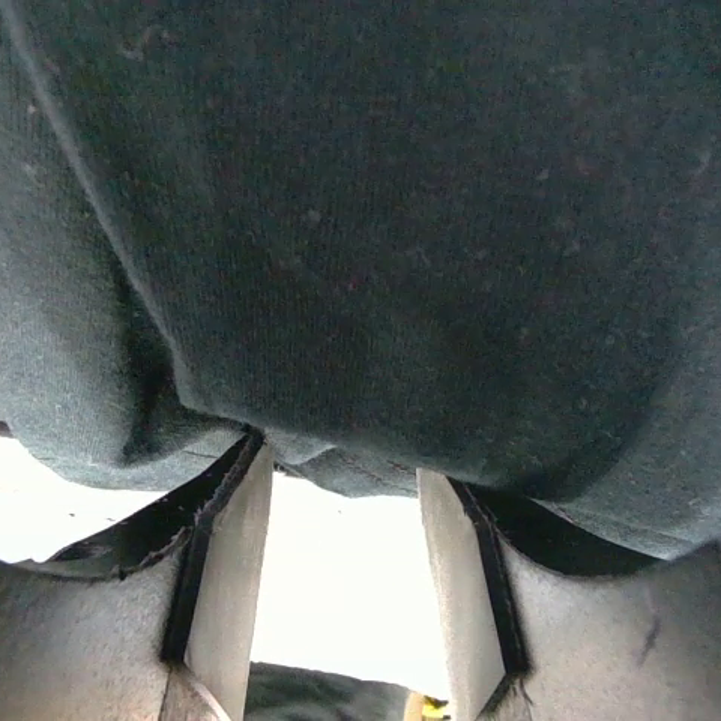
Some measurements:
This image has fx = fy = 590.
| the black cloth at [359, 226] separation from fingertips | 9.3 cm. |
